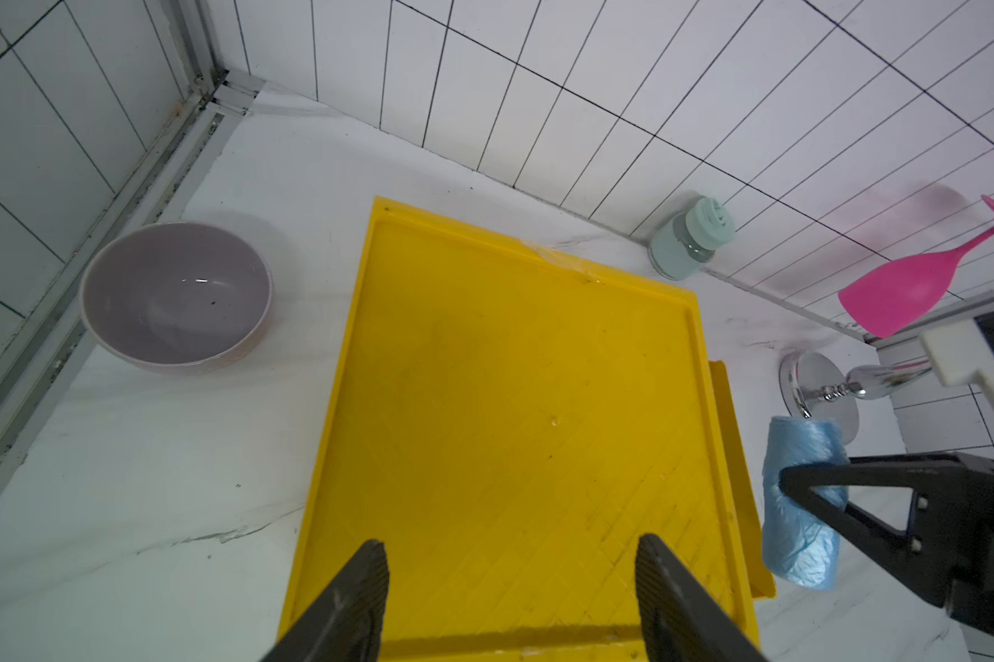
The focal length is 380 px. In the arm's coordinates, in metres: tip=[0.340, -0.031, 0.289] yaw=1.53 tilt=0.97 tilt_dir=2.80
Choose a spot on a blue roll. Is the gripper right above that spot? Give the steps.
Blue roll: at (795, 513)
Where the gripper would land: (444, 542)
Gap right in the picture: about 0.235 m
Gap up in the picture: about 0.012 m
Picture right, in the arm's axes = (cos(yaw), sin(yaw)) = (cos(1.53), sin(1.53)) = (0.041, 0.999)
Picture up, in the arm's axes = (-sin(yaw), cos(yaw)) = (-0.999, 0.041)
Move = gap right * picture right + gap up * picture up = 0.235 * (0.041, 0.999) + 0.012 * (-0.999, 0.041) = (-0.002, 0.235) m
Target = tip + move = (0.340, -0.031) + (-0.002, 0.235) = (0.338, 0.204) m
Distance to move = sqrt((-0.002)^2 + 0.235^2) = 0.235 m
Lined up (within 0.02 m)? 0.235 >= 0.02, so no
